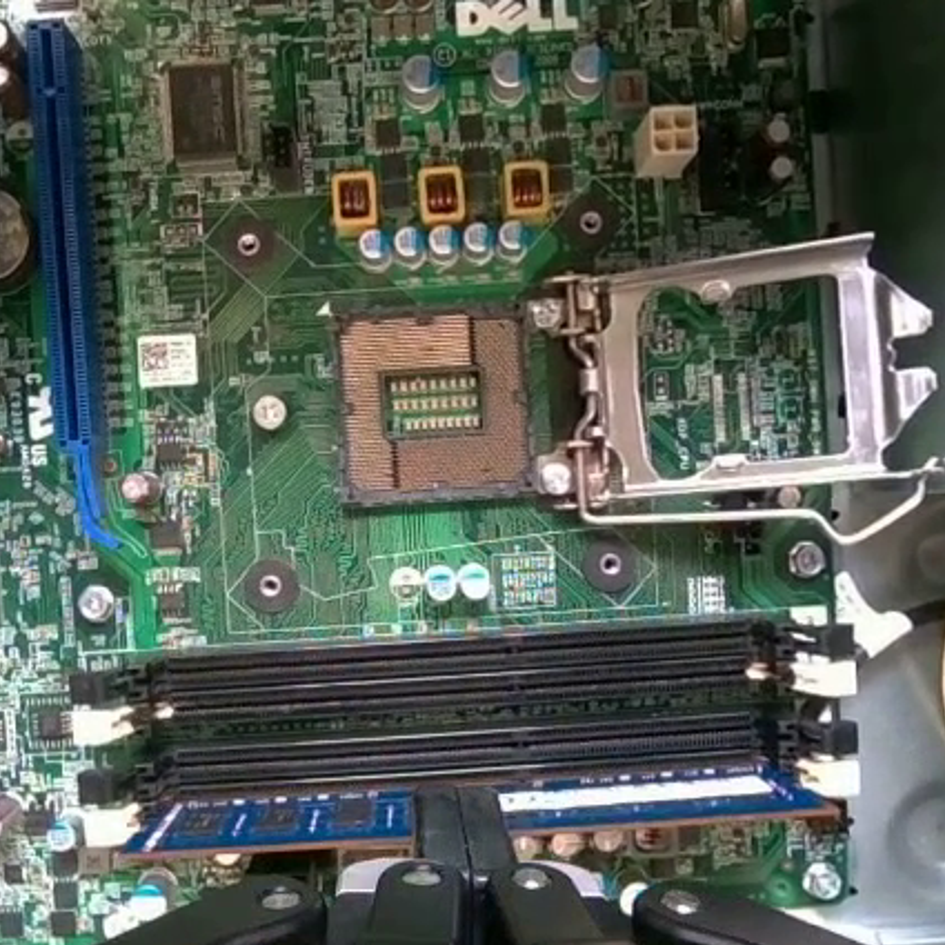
Prompt: In image terms, which way, right or left, should the gripper shift to go from the empty processor socket over to the ram?
Response: left

Prompt: On a centred gripper, which side is a bumper pad against the ram least needed, right or left?
Response: right

